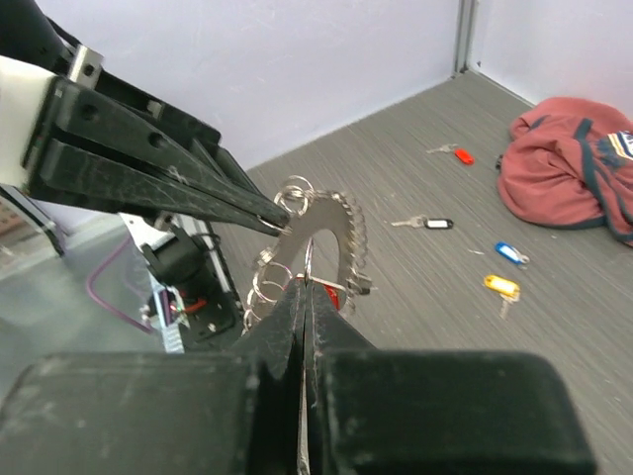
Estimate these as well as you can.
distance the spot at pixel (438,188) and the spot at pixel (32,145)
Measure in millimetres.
Around 646 millimetres.
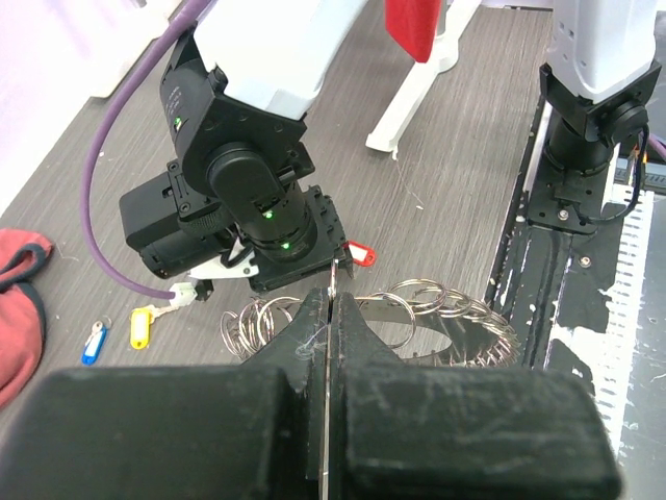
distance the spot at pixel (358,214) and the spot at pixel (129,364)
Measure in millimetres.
Around 323 millimetres.
